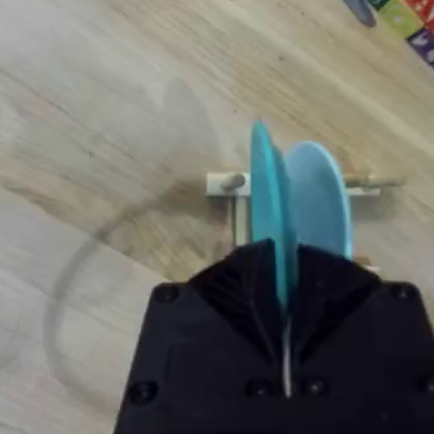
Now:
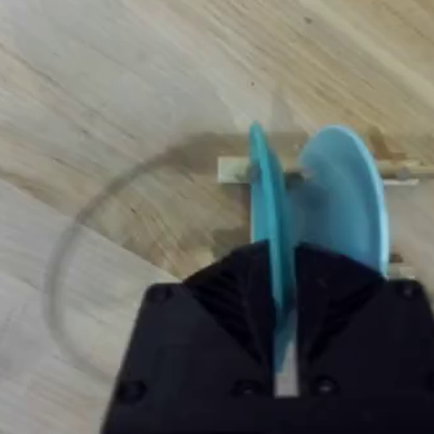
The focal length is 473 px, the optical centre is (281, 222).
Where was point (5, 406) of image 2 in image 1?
[14, 403]
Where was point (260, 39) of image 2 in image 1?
[241, 74]
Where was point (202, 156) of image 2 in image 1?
[192, 174]
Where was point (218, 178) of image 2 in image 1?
[207, 191]
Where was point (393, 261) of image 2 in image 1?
[364, 264]
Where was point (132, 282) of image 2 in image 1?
[130, 285]
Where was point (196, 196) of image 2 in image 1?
[188, 208]
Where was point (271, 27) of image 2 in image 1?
[250, 64]
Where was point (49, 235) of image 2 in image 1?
[57, 244]
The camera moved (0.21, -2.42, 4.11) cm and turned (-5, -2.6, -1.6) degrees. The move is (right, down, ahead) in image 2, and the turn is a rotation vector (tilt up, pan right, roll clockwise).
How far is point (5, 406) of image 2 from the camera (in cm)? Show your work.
In image 1: (14, 403)
Lens distortion: small
Corrected for the turn = (14, 403) rotated by (5, 2.6, 1.6) degrees = (44, 347)
Shift in y = 347 - 406 = -59 px
Pixels from centre = 347 - 222 = 125 px
Depth = (focal length × move down - pixels from centre × move ahead) / shift = (473 × (-2.42) - 125 × 4.11) / (-59) = (-1144.66 - 513.75) / (-59) = -1658.41 / (-59) = 28.1 cm
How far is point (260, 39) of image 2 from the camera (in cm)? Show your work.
In image 1: (241, 74)
Lens distortion: small
Corrected for the turn = (241, 74) rotated by (5, 2.6, 1.6) degrees = (266, 27)
Shift in y = 27 - 39 = -12 px
Pixels from centre = 27 - 222 = -195 px
Depth = (focal length × move down - pixels from centre × move ahead) / shift = (473 × (-2.42) - (-195) × 4.11) / (-12) = (-1144.66 - (-801.45)) / (-12) = -343.21 / (-12) = 28.6 cm
